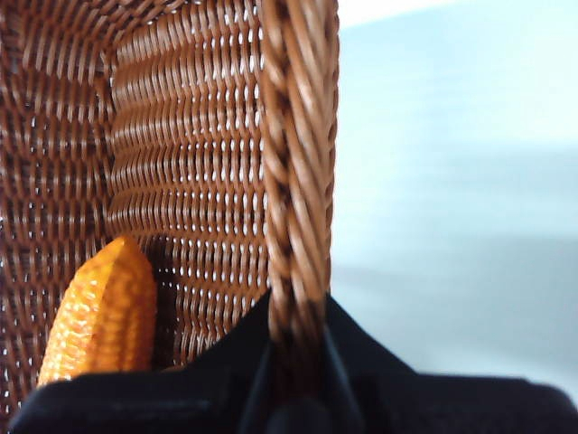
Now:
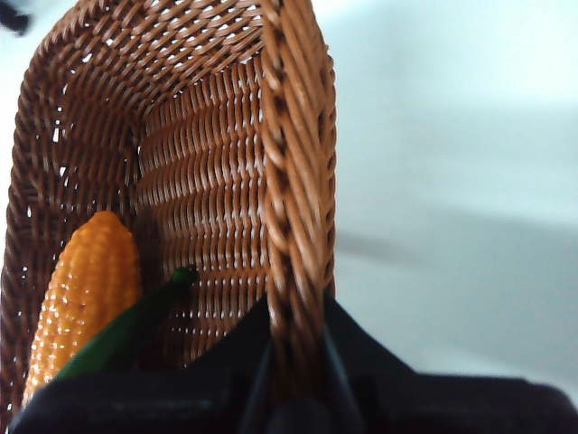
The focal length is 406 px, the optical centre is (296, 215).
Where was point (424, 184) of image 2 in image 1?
[339, 219]
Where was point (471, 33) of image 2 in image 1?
[369, 106]
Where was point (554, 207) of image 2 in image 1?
[426, 230]
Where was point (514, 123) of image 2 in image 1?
[398, 170]
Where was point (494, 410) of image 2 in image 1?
on the gripper
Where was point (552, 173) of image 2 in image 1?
[424, 205]
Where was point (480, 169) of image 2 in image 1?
[376, 205]
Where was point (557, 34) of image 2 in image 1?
[426, 104]
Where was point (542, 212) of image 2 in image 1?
[418, 234]
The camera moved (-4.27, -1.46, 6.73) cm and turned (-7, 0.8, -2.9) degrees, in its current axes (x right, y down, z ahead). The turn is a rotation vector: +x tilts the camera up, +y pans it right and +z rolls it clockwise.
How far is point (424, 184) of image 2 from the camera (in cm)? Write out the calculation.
In image 1: (339, 219)
Lens distortion: small
Corrected for the turn = (339, 219) rotated by (7, -0.8, 2.9) degrees = (335, 171)
Shift in x = 335 - 424 = -89 px
Pixels from centre = 335 - 296 = 39 px
Depth = (focal length * move right - pixels from centre * move ahead) / shift = (406 * (-4.27) - 39 * 6.73) / (-89) = (-1733.62 - 262.47) / (-89) = -1996.09 / (-89) = 22.4 cm
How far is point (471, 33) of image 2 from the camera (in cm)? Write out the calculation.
In image 1: (369, 106)
Lens distortion: small
Corrected for the turn = (369, 106) rotated by (7, -0.8, 2.9) degrees = (373, 55)
Shift in x = 373 - 471 = -98 px
Pixels from centre = 373 - 296 = 77 px
Depth = (focal length * move right - pixels from centre * move ahead) / shift = (406 * (-4.27) - 77 * 6.73) / (-98) = (-1733.62 - 518.21) / (-98) = -2251.83 / (-98) = 23.0 cm
